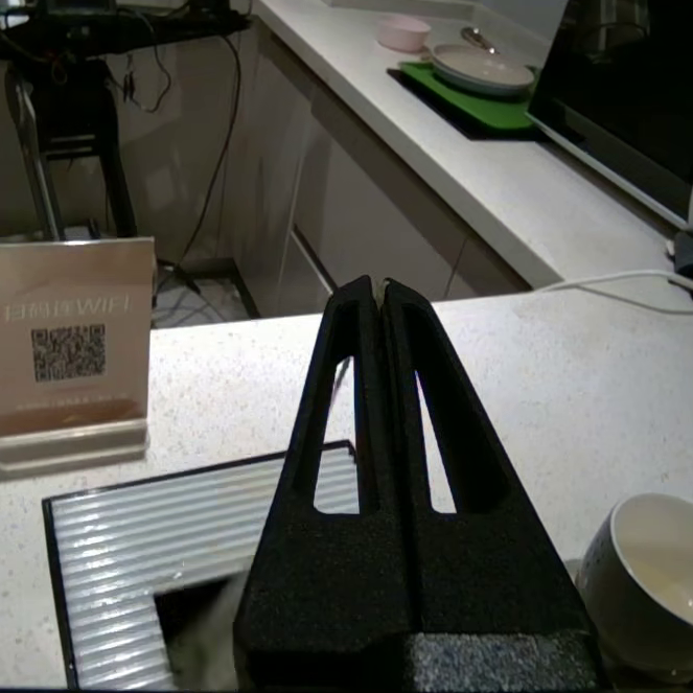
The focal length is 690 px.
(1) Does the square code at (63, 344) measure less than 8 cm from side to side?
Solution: yep
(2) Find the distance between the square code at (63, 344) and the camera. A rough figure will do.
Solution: around 0.43 m
